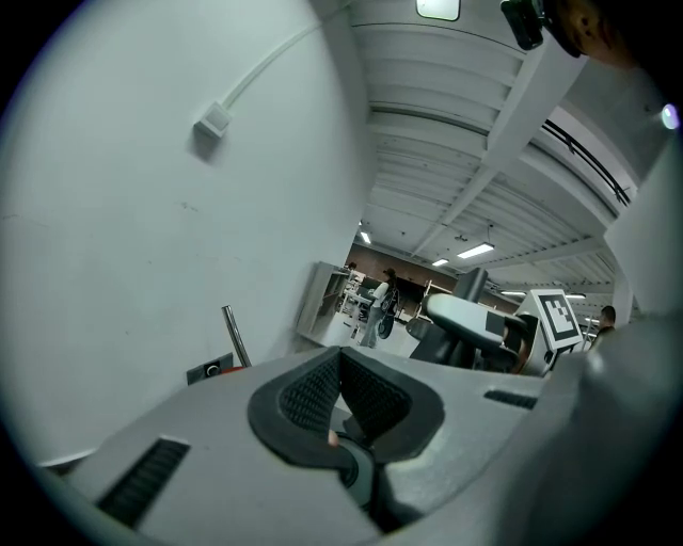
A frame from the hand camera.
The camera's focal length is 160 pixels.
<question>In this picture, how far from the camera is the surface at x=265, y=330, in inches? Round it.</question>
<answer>38 in</answer>
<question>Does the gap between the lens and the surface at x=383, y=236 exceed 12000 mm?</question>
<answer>no</answer>
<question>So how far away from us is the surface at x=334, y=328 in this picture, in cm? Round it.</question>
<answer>156 cm</answer>
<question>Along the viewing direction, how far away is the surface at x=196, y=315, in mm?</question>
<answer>493 mm</answer>
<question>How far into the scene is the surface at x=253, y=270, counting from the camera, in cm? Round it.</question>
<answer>73 cm</answer>
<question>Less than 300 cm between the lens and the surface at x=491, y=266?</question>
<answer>no</answer>
